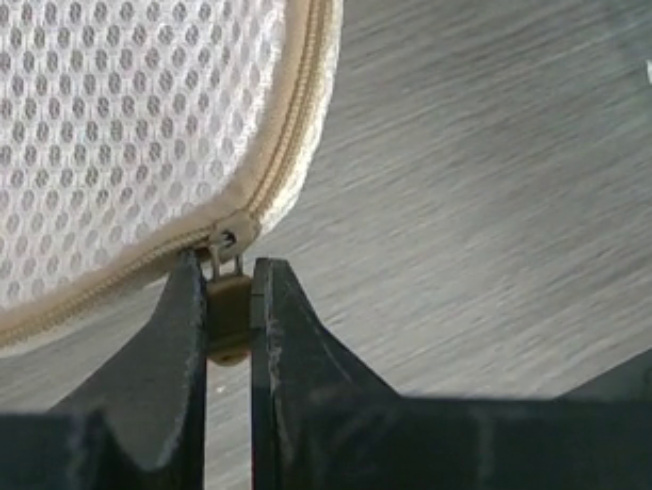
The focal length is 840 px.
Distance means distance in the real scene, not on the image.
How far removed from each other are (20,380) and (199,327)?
0.575ft

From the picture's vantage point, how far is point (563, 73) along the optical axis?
30.3 centimetres

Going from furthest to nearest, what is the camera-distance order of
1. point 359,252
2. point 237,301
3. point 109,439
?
point 359,252 → point 237,301 → point 109,439

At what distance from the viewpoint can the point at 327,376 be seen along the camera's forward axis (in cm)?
9.2

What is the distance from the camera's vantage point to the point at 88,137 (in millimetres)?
150

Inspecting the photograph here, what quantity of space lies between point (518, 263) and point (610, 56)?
3.26 inches

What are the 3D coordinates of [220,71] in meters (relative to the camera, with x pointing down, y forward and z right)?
(-0.032, 0.149, -0.019)

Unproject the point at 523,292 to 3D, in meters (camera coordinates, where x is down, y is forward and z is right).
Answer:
(0.016, 0.309, 0.070)

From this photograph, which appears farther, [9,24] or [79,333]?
[79,333]

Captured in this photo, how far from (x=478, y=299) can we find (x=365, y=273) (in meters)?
0.044

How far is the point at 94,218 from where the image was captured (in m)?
0.150

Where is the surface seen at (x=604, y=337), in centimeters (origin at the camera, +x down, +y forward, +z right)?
(3.3, 32.1, 10.2)

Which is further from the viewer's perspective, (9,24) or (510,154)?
(510,154)

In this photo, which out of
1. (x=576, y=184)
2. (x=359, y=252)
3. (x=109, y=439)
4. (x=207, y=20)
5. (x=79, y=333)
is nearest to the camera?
(x=109, y=439)

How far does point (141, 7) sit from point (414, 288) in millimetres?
171

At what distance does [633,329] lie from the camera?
324mm

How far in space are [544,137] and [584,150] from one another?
0.017 m

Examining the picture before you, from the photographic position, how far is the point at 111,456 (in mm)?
40

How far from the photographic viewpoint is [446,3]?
0.287 metres

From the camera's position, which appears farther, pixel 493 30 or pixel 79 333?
pixel 493 30

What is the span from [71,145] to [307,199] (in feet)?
0.450

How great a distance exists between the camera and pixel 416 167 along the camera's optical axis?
291 millimetres

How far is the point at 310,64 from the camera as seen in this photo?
0.492 feet
